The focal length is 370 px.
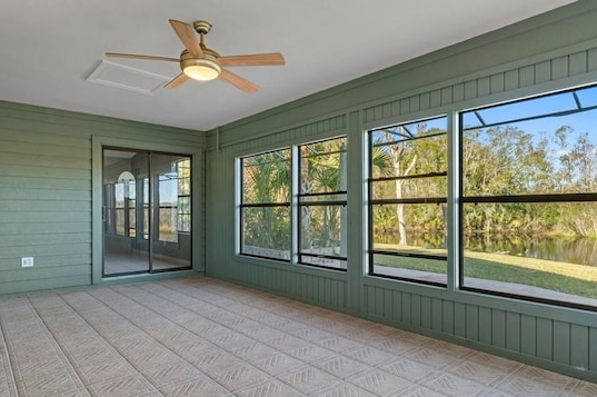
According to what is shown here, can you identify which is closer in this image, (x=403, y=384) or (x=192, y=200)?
(x=403, y=384)

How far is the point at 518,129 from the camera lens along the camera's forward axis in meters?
3.26

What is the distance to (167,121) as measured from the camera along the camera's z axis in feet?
20.5

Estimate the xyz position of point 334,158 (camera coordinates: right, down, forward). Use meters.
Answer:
(0.45, -0.51, 4.73)

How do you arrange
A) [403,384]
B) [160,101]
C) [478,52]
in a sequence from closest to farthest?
[403,384] < [478,52] < [160,101]

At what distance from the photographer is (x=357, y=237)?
4218 mm

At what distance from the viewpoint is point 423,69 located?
3.70m

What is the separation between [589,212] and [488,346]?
1.34 m

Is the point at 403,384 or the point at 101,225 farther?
the point at 101,225

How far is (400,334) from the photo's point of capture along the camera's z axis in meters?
3.68

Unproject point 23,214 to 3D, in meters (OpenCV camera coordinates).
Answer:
(-3.93, 0.22, 5.12)

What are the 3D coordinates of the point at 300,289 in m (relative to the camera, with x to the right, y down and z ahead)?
(0.03, 1.24, 4.98)

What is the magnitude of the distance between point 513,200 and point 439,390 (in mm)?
1689

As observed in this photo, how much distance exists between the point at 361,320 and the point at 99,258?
419 centimetres

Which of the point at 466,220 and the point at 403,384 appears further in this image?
the point at 466,220

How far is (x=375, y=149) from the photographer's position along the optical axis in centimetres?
422

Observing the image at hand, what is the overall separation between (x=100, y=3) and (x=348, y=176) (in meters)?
2.90

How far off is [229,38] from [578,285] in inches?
138

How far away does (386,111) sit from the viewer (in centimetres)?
401

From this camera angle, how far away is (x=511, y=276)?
3330 mm

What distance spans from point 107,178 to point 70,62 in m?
2.80

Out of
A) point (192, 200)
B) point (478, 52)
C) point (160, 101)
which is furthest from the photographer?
point (192, 200)

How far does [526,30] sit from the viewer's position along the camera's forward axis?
9.93 feet
